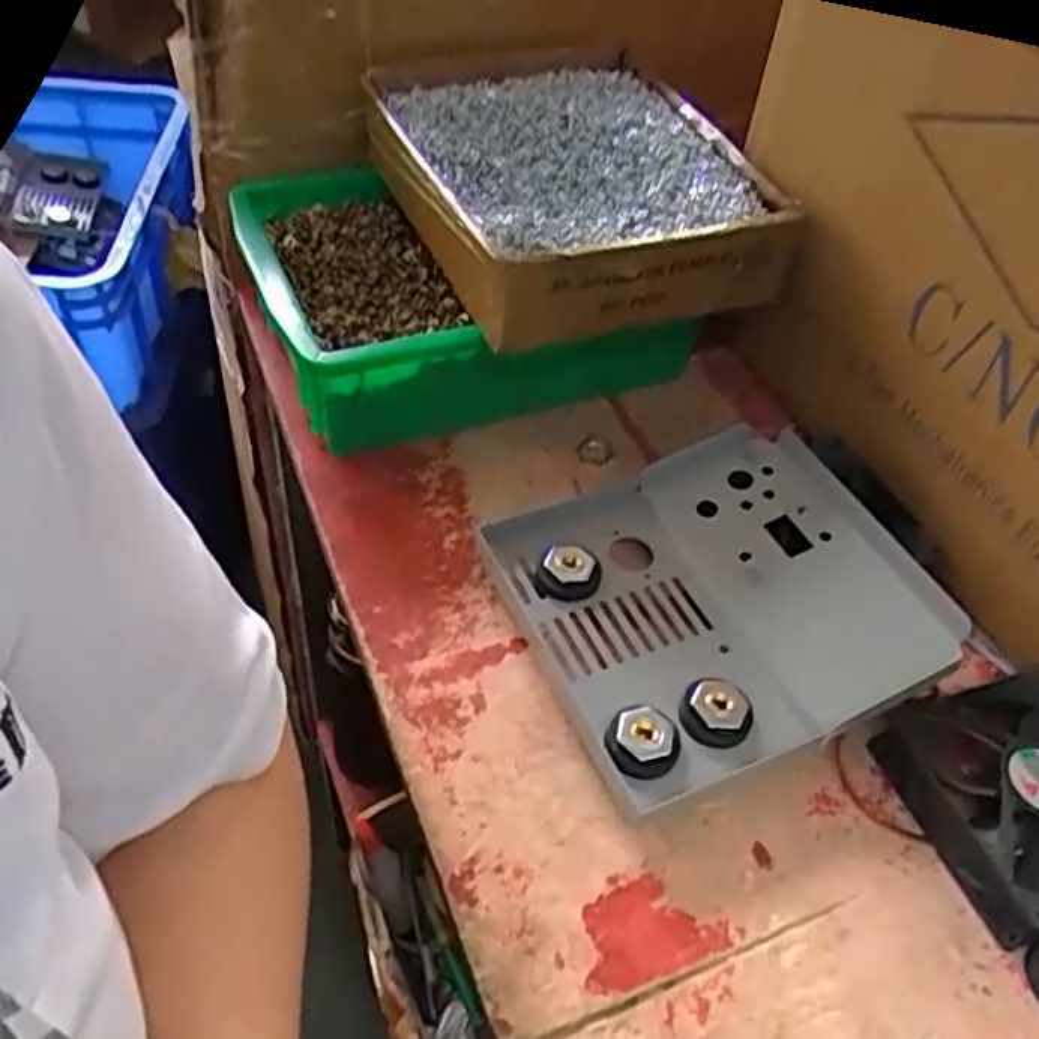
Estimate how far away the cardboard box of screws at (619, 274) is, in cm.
50.5
